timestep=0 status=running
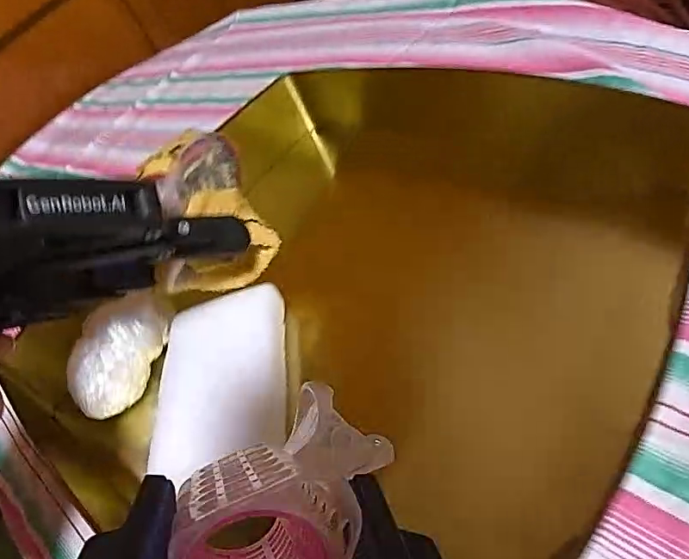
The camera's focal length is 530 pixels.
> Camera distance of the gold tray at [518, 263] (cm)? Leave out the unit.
24.1
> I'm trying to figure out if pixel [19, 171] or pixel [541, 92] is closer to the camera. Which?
pixel [541, 92]
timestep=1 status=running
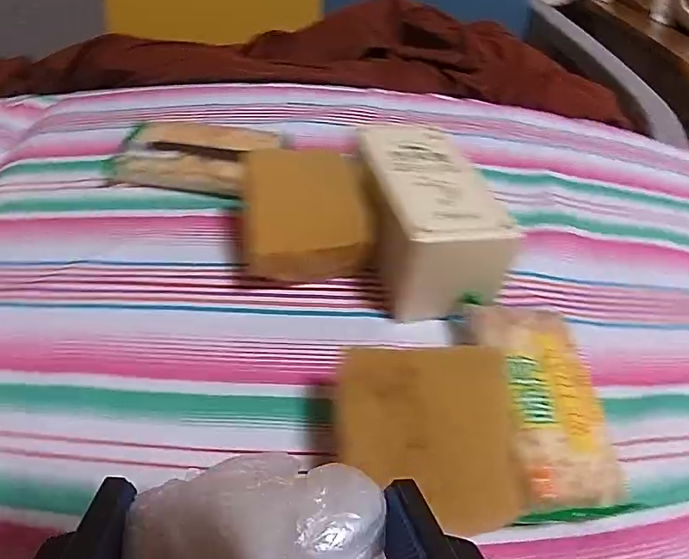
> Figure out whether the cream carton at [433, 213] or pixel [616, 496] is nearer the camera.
pixel [616, 496]
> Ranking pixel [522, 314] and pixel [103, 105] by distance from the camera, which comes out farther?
pixel [103, 105]
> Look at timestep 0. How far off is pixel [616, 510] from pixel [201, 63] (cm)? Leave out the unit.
62.6
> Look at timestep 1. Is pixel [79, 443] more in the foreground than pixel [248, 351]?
Yes.
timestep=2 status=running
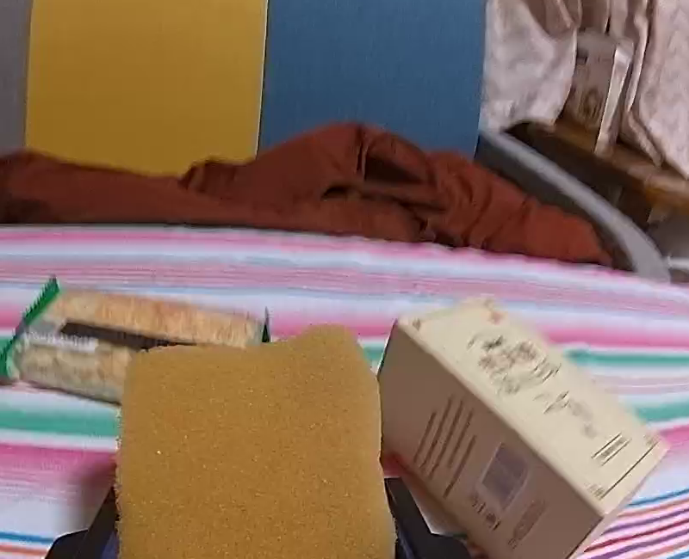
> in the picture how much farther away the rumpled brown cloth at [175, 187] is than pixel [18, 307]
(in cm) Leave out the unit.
14.8
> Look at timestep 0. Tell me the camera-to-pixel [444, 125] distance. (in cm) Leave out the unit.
31.0
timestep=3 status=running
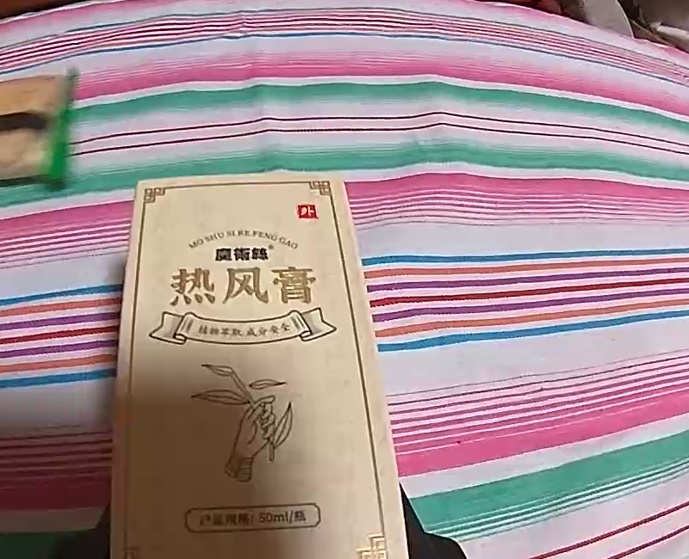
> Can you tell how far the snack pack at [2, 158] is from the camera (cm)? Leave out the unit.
17.0
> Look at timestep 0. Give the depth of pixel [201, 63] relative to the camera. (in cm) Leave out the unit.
60.2
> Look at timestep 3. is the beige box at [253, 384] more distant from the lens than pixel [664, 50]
No.
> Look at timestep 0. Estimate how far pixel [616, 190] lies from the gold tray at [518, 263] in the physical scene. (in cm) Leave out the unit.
7.3
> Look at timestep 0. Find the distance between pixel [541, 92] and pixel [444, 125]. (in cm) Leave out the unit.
7.1
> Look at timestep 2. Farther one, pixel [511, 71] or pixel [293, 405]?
pixel [511, 71]
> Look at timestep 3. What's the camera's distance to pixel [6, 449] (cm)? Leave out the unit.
12.3
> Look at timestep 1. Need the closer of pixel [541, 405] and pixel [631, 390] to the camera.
pixel [541, 405]
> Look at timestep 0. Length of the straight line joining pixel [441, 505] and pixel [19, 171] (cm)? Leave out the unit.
68.0
